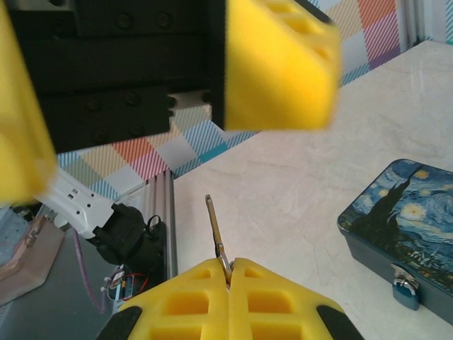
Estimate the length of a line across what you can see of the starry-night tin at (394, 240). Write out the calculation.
Real size ≈ 16.3 cm
Endpoints: (394, 161), (394, 297)
Apparent size = 297 - 161 = 136 px
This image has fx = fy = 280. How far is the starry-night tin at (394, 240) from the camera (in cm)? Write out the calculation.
Distance from the camera = focal length · real size / apparent size = 280 · 16.3 / 136 = 33.6 cm
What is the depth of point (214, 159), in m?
0.72
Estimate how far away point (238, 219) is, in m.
0.52
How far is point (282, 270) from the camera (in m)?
0.41
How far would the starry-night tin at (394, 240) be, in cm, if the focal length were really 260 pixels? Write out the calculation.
Distance from the camera = focal length · real size / apparent size = 260 · 16.3 / 136 = 31.2 cm
